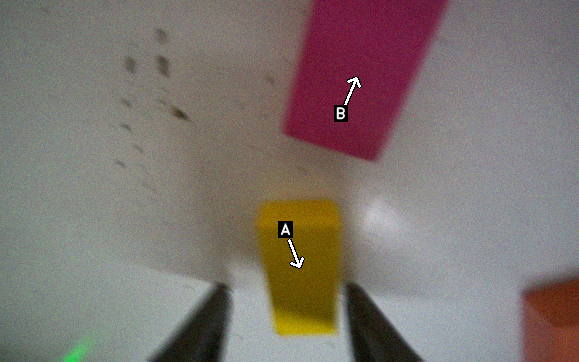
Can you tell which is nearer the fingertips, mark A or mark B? Mark A.
